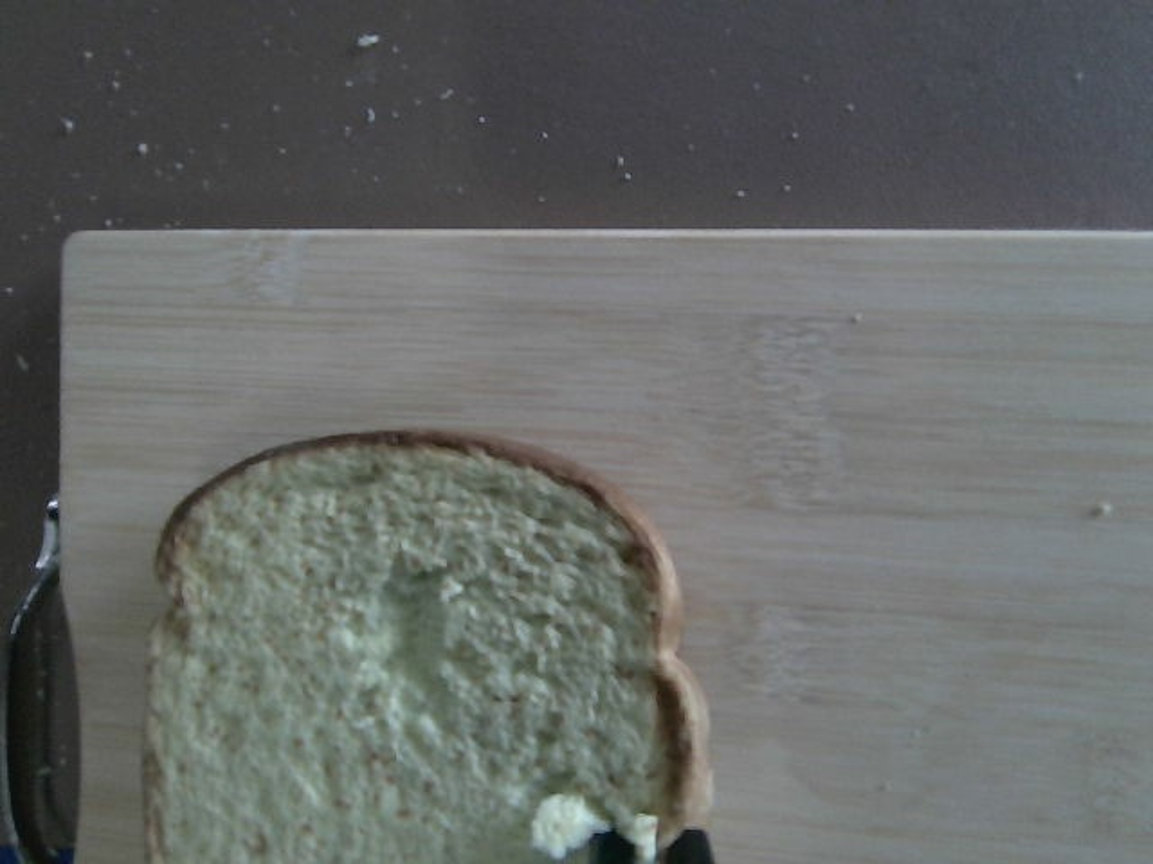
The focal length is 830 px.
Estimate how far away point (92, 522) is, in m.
0.164
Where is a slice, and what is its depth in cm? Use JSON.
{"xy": [415, 665], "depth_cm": 14.2}
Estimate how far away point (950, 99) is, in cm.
17.0
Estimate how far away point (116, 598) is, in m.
0.162
